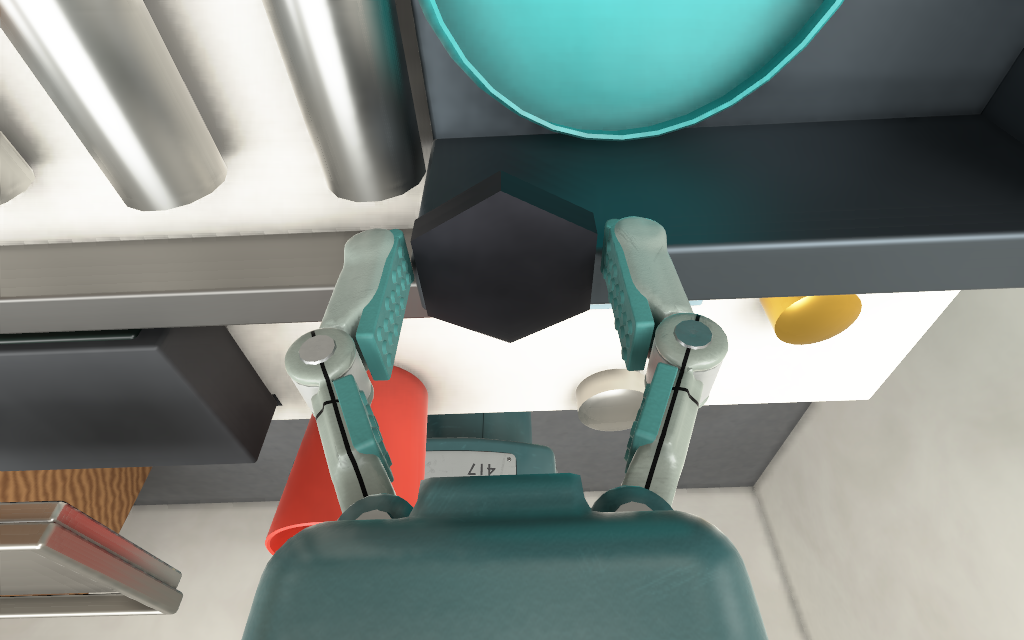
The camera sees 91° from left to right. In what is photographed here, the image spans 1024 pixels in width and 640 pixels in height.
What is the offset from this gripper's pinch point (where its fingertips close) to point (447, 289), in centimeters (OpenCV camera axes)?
(-1.4, 0.5, 0.1)

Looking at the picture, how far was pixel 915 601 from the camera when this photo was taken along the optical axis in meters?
1.399

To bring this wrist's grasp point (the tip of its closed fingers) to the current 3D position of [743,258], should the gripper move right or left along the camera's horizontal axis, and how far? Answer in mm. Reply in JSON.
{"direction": "right", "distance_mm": 60}

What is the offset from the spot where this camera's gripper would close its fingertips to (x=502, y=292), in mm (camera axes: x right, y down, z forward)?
(-1, 5, 1)

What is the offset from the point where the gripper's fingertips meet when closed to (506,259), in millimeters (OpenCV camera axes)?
(0, -2, -6)

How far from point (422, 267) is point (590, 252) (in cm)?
3.9

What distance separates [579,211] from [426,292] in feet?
0.135

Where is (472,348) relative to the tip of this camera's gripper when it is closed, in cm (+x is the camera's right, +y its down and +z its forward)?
(-2.0, 2.7, 15.1)

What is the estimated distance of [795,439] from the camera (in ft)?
6.534

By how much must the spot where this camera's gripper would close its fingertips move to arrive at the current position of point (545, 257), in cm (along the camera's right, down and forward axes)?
(0.9, -0.2, -0.6)

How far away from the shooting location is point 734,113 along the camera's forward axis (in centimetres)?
16.6

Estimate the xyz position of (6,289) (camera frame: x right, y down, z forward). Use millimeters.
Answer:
(-194, -12, 195)

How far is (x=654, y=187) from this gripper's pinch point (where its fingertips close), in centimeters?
5.5

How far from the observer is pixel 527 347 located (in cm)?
27.1

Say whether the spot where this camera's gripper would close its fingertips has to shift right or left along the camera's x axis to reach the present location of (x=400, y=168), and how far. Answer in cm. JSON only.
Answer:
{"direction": "left", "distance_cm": 3.4}

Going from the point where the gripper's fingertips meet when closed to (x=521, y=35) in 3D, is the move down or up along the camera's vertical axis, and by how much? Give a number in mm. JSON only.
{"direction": "up", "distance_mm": 69}

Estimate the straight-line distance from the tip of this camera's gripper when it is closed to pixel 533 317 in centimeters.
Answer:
1.6

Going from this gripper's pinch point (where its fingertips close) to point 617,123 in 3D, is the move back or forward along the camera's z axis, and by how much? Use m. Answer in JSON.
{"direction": "forward", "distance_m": 0.043}

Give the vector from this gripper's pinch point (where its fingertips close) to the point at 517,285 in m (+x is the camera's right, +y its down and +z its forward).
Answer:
(0.003, 0.004, 0.000)

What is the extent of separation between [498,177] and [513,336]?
43mm
